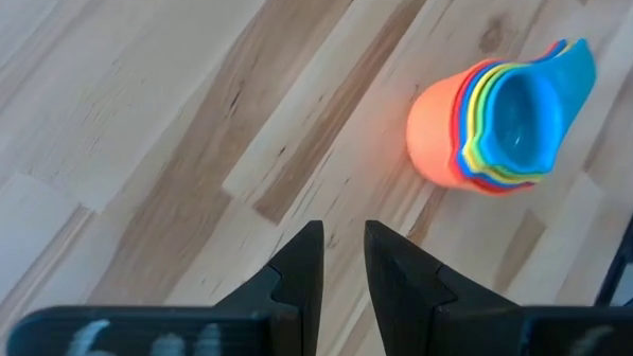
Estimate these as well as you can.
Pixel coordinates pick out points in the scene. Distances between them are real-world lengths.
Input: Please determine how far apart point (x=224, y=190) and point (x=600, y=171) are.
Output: 35.8 cm.
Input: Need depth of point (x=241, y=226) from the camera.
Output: 21.3 cm.
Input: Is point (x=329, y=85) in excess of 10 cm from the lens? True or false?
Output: True.
